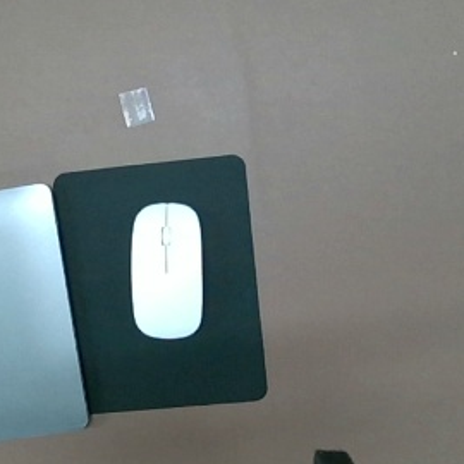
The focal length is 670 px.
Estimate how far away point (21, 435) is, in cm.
56.8
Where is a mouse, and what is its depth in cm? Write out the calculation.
Pixel: (167, 270)
Opposite edges: (166, 203), (166, 339)
Size in pixels = 339 - 203 = 136 px
Physical size ≈ 11.4 cm
Distance from the camera = focal length · physical size / size in pixels = 670 · 11.4 / 136 = 56.2 cm
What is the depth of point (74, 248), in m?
0.56
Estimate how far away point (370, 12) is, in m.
0.54
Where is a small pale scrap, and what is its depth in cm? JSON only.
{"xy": [138, 107], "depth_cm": 55.6}
